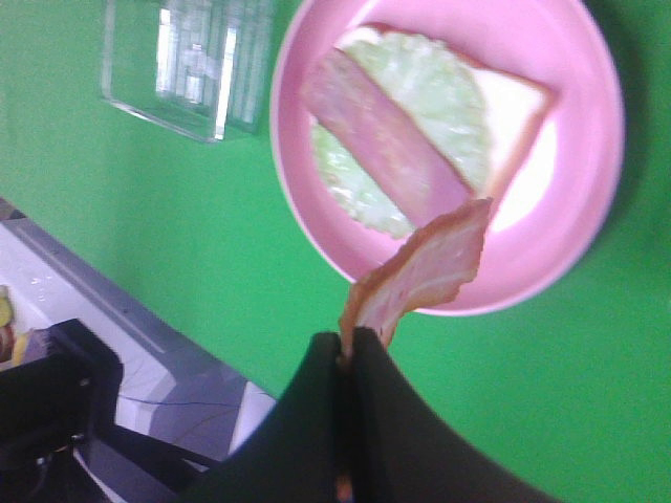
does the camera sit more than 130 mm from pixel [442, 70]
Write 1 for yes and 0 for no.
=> 1
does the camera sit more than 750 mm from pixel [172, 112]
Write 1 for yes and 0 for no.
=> 0
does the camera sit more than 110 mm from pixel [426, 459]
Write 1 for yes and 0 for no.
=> 0
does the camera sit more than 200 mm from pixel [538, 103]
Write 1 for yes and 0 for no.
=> 1
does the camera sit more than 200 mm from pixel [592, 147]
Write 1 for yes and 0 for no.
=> 1
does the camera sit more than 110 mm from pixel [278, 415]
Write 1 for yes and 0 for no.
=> 0
